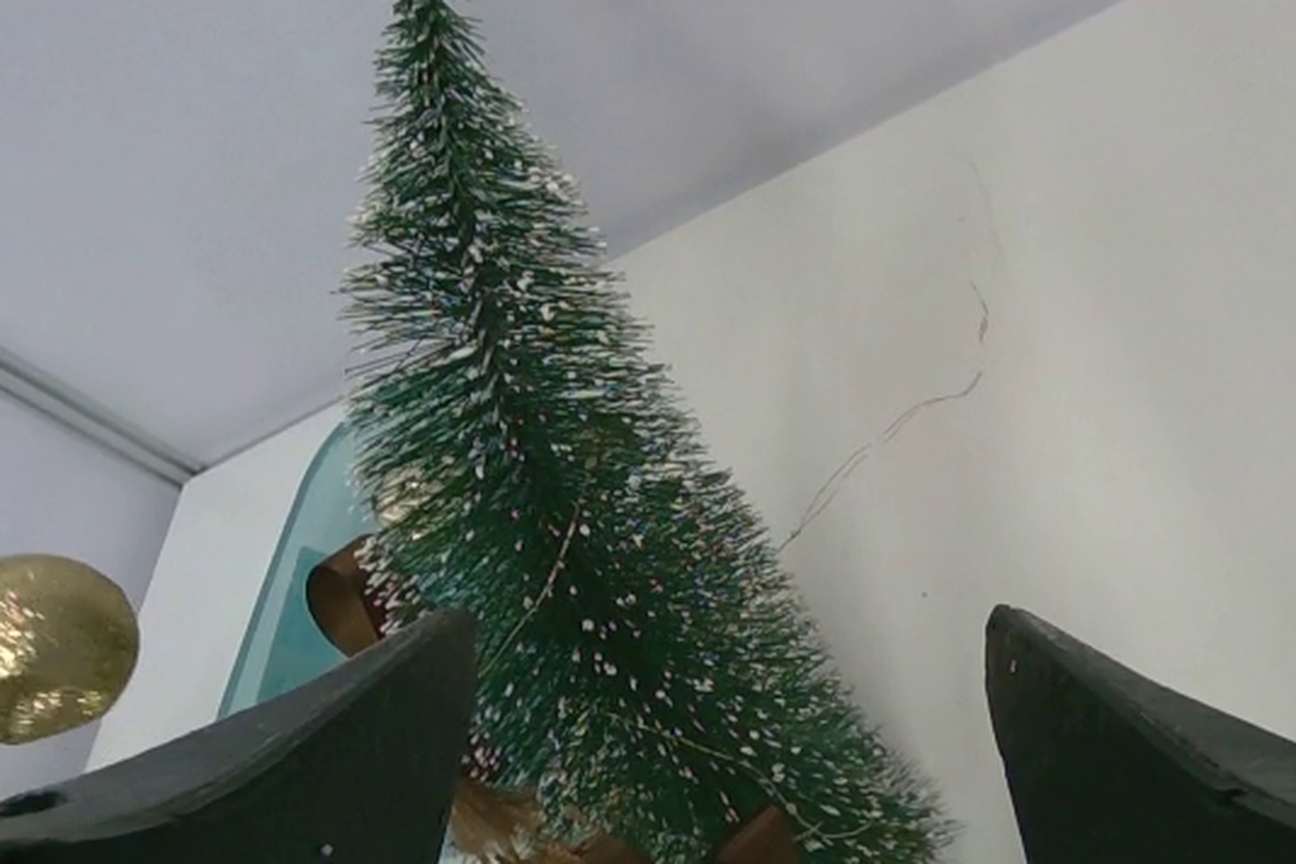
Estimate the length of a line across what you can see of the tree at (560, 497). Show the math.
True span ≈ 7.8 cm
Edge pixels: (402, 589), (690, 423)
Apparent span = √((690 − 402)² + (589 − 423)²) = 332 px
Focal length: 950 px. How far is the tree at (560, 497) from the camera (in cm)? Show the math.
Depth = focal length × true span / apparent span = 950 × 7.8 / 332 = 22.3 cm
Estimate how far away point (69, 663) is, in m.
0.174
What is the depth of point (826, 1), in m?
0.657
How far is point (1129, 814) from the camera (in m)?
0.095
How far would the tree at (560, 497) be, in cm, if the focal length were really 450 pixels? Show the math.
Depth = focal length × true span / apparent span = 450 × 7.8 / 332 = 10.6 cm
